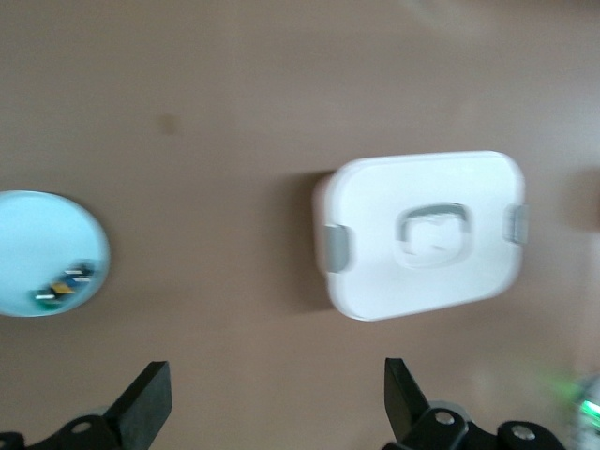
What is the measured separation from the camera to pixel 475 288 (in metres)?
0.59

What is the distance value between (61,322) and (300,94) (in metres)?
0.53

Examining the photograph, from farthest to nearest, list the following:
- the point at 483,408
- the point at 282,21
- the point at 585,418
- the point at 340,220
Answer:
the point at 585,418, the point at 483,408, the point at 282,21, the point at 340,220

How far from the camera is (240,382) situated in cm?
66.3

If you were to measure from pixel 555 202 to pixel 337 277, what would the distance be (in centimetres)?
61.0

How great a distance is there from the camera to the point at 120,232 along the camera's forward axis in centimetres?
56.5

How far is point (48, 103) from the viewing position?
0.51 meters

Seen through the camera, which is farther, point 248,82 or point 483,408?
point 483,408

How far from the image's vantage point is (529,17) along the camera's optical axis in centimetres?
71.2

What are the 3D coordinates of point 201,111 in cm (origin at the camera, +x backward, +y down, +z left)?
(-57.0, -18.5, 16.0)

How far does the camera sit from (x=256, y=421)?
2.247 feet

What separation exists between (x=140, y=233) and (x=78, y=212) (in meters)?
0.09

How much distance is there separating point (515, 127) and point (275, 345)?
0.65 metres

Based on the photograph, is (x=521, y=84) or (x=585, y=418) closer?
(x=521, y=84)

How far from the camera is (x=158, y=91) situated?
54.8cm

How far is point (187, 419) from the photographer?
64.5 centimetres

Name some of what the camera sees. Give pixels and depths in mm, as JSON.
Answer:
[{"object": "light blue plate", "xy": [37, 234], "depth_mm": 531}, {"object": "box", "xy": [427, 234], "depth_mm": 545}]

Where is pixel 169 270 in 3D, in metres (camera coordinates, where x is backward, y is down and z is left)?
(-0.595, 0.068, 0.220)
